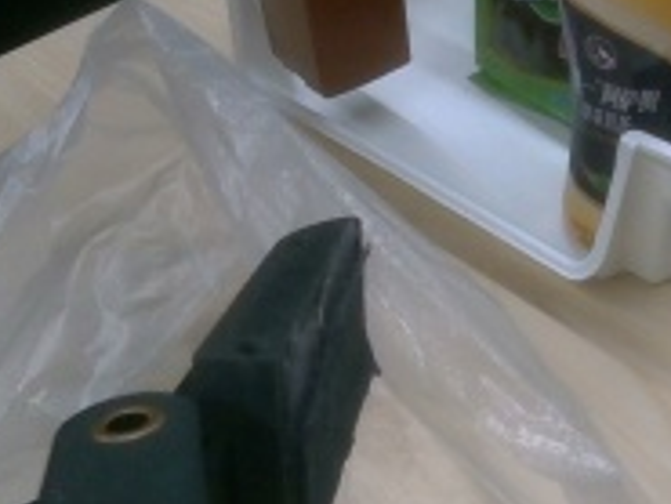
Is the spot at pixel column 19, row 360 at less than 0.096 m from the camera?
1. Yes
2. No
2
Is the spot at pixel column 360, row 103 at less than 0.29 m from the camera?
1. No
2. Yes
1
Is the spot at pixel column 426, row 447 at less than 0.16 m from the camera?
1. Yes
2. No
2
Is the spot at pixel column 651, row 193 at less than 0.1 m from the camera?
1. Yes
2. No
2
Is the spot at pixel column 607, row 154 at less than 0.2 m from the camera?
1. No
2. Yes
1
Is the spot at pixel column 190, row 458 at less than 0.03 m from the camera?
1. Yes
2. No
2
